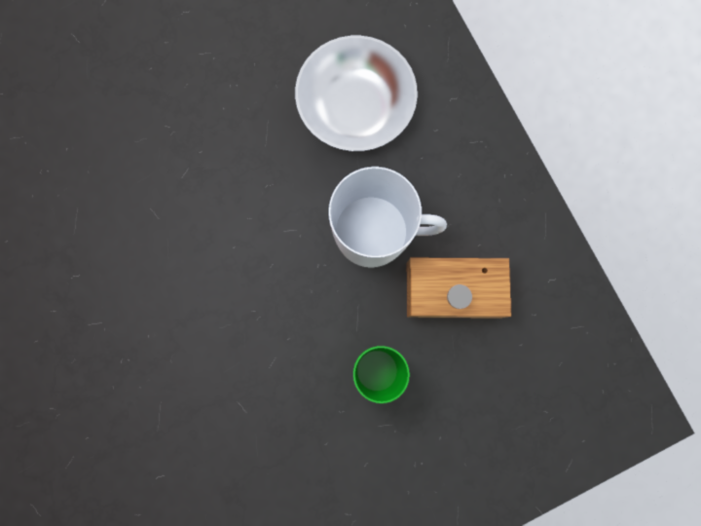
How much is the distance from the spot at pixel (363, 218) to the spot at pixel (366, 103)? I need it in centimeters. 14.6
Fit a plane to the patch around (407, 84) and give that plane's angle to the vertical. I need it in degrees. 30
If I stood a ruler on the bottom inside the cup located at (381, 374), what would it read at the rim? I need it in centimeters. 8.1
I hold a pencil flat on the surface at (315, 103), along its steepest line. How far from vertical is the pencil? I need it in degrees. 51
